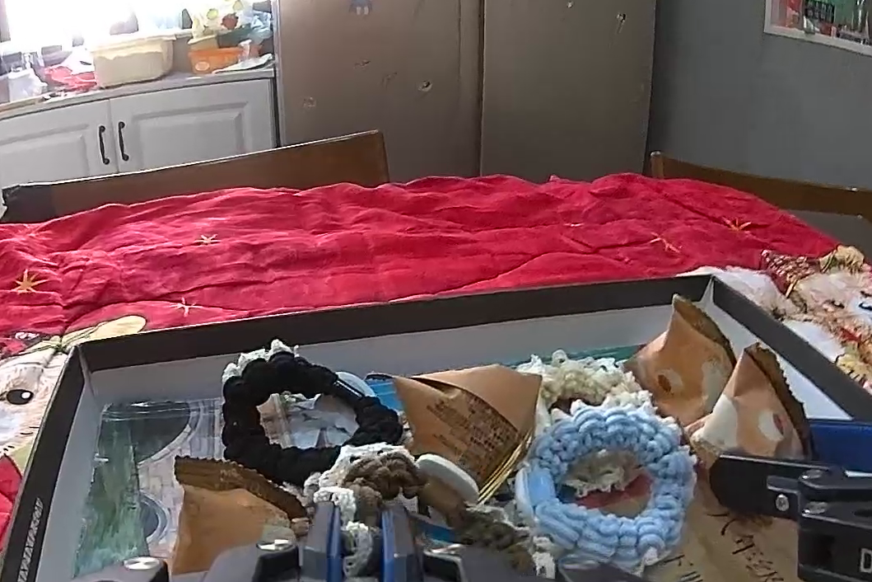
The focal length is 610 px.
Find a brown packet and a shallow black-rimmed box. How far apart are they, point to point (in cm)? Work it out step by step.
Brown packet: at (232, 507), depth ≈ 15.2 cm
Shallow black-rimmed box: at (511, 325), depth ≈ 27.4 cm
Offset across the image ≈ 11.6 cm
Depth offset = 27.4 - 15.2 = 12.2 cm
Straight-line distance = √(offset across the image² + depth offset²) = √(11.6² + 12.2²) = 16.8 cm
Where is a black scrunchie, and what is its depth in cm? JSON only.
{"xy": [282, 373], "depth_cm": 22.2}
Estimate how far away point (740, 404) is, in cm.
18.2
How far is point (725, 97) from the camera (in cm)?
112.7
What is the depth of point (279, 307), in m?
0.348
